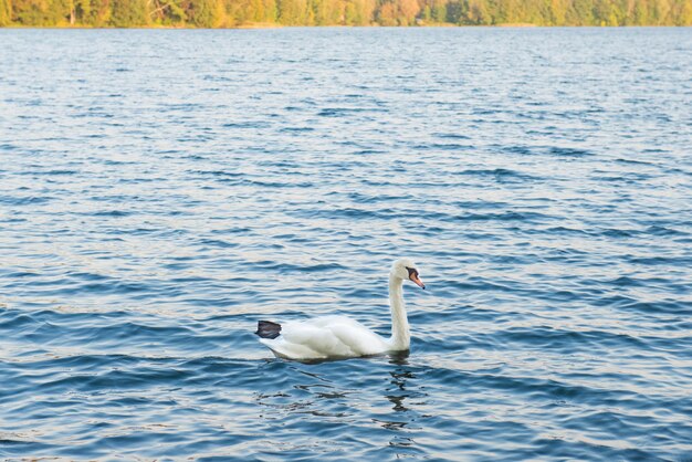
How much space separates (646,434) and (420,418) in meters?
2.69

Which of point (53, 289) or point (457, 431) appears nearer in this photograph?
point (457, 431)

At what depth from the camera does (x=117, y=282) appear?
18516mm

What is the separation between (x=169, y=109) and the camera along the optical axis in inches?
1950

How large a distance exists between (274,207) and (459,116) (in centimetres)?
2333

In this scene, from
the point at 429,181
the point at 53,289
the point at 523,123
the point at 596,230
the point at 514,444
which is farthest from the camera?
the point at 523,123

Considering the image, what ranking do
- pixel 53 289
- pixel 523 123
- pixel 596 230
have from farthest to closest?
pixel 523 123
pixel 596 230
pixel 53 289

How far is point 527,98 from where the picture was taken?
5666 cm

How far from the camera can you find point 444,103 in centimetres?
5419

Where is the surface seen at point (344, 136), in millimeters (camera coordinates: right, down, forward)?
(-65, -3721, 40000)

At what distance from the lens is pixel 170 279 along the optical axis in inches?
739

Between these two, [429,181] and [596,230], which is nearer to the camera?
[596,230]

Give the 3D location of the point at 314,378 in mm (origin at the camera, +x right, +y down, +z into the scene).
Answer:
(-431, 2017, 13883)

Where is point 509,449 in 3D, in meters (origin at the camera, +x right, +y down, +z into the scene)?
(1.87, 2.50, 11.62)

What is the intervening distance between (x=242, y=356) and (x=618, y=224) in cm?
1194

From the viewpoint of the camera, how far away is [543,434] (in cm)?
1199

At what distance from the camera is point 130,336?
50.9 ft

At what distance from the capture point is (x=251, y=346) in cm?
1520

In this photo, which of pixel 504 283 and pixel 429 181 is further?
pixel 429 181

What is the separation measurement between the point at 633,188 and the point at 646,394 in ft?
52.0

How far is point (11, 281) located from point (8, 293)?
2.81 ft

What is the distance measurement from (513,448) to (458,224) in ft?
40.8

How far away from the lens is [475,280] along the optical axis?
62.2ft
